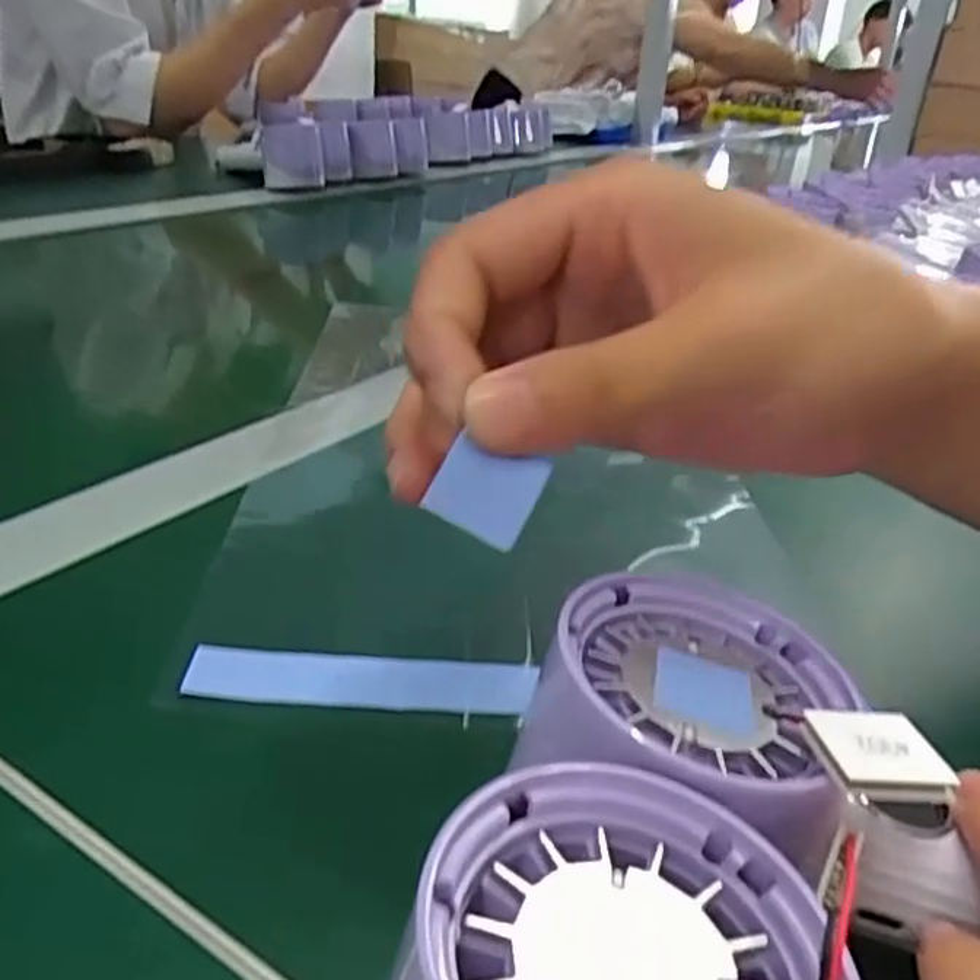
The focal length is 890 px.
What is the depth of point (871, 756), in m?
0.156
